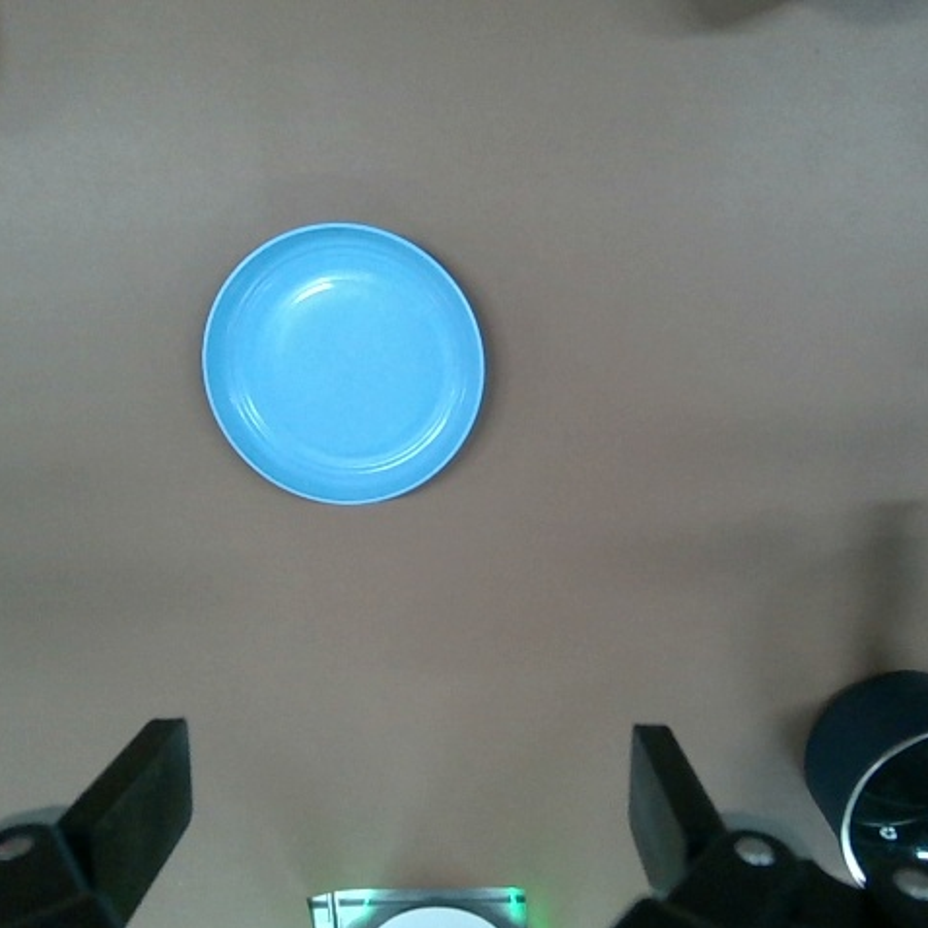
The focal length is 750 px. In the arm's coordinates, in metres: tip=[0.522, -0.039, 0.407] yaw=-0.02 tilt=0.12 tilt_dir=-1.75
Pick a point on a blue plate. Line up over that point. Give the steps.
Blue plate: at (342, 365)
Going straight down, the gripper lands at: (457, 423)
Gap right in the image ≈ -0.083 m
Gap up in the image ≈ 0.041 m
Image right, in the arm's axes = (cos(yaw), sin(yaw)) = (cos(-0.02), sin(-0.02)) = (1.000, -0.020)
Image up, in the arm's axes = (-sin(yaw), cos(yaw)) = (0.020, 1.000)
Move = gap right * image right + gap up * image up = -0.083 * (1.000, -0.020) + 0.041 * (0.020, 1.000) = (-0.082, 0.043) m
Goal = tip + move = (0.522, -0.039) + (-0.082, 0.043) = (0.440, 0.004) m
Length of the move = sqrt((-0.082)^2 + 0.043^2) = 0.093 m
Lined up before moving (within 0.02 m)? 0.093 >= 0.02, so no
